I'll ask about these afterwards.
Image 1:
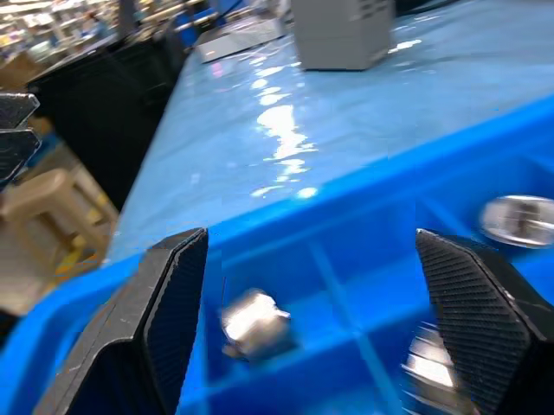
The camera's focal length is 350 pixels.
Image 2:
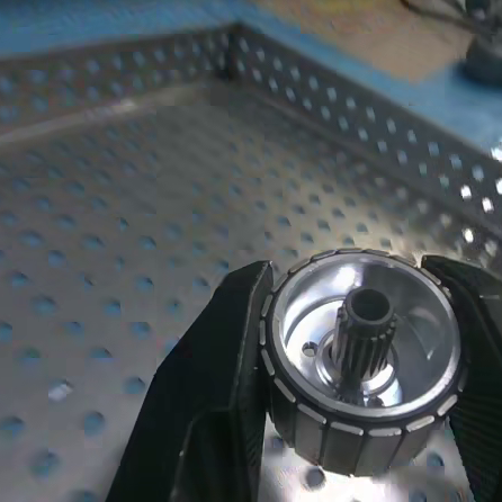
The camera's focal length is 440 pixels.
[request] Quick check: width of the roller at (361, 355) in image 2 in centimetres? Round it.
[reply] 3 cm
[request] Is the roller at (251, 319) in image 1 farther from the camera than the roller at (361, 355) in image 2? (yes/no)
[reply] yes
